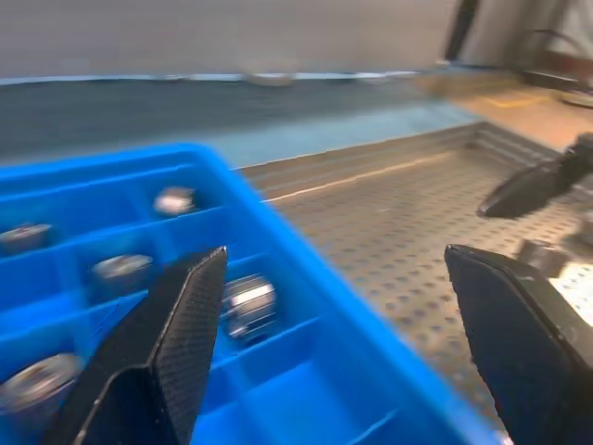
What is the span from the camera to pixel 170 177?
278mm

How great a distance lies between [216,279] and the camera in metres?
0.095

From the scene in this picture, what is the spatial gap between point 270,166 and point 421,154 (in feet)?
0.699

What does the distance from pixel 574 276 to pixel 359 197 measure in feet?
0.664

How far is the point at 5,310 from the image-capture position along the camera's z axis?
0.198 meters

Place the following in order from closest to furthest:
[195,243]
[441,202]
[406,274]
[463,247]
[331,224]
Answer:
[463,247] → [195,243] → [406,274] → [331,224] → [441,202]

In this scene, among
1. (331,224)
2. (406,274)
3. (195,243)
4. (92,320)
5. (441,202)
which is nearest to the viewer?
(92,320)

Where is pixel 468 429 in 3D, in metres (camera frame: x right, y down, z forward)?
(0.063, 0.076, 0.135)

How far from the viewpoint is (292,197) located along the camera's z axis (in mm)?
362

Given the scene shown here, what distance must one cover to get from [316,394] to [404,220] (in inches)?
8.42

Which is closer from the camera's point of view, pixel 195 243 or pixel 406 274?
pixel 195 243

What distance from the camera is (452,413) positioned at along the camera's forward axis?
13.9 centimetres

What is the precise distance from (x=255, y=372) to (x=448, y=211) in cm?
27.8

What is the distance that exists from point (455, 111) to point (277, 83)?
1.070 feet

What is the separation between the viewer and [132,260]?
222mm

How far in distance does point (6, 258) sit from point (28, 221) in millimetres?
29

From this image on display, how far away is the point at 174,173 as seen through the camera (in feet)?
0.916

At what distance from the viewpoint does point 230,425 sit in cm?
17.3

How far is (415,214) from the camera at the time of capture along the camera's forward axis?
0.367m

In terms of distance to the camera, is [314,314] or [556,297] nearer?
[556,297]

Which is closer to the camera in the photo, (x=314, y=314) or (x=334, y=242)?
(x=314, y=314)

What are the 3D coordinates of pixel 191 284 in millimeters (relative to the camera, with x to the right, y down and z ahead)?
(-23, 12, 78)

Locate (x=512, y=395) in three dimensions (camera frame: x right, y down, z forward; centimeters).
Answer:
(4.3, 3.4, 7.2)
